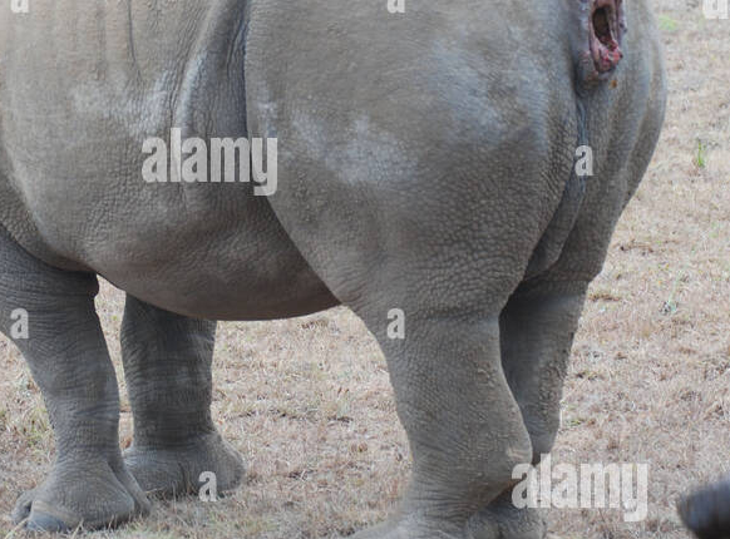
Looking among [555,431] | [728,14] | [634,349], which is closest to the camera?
[555,431]

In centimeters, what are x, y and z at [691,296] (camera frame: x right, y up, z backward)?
(145, -12, -859)

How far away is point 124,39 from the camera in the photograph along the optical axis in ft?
17.0

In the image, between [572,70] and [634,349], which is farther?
[634,349]

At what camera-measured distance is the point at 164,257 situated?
5.32 m

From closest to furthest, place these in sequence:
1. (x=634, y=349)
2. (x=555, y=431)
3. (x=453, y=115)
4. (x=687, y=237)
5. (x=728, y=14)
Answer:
(x=453, y=115) < (x=555, y=431) < (x=634, y=349) < (x=687, y=237) < (x=728, y=14)

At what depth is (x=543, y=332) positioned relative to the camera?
5.52 metres

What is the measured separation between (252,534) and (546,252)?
1.49 meters

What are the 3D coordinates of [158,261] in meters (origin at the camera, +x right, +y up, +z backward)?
(-0.58, 0.02, -5.34)

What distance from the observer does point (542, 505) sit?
6005mm

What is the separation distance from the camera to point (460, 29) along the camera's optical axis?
477 cm

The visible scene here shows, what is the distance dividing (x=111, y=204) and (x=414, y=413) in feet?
3.38

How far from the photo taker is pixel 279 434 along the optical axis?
282 inches

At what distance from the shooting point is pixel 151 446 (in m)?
6.53

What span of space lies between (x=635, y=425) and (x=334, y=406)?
3.83 ft

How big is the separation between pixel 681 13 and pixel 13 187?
880 cm

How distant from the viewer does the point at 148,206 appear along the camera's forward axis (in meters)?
5.23

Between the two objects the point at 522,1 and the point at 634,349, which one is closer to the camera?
the point at 522,1

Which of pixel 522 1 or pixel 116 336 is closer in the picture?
pixel 522 1

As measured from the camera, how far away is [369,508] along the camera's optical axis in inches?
248

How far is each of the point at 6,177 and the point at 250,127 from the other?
3.37 ft

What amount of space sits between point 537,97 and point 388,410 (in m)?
2.84

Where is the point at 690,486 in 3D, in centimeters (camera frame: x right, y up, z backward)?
(108, -73, -646)
